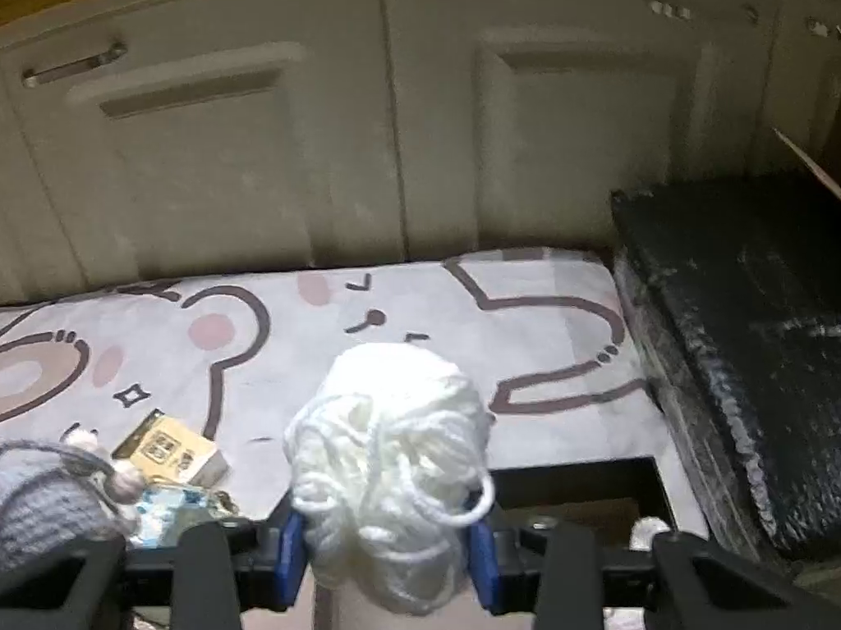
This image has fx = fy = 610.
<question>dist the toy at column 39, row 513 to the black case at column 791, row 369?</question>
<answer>43.2cm</answer>
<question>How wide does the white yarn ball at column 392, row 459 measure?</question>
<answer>4.1cm</answer>
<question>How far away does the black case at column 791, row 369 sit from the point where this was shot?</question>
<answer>35.8cm</answer>
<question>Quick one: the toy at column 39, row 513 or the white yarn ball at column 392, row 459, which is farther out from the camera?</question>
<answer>The toy</answer>
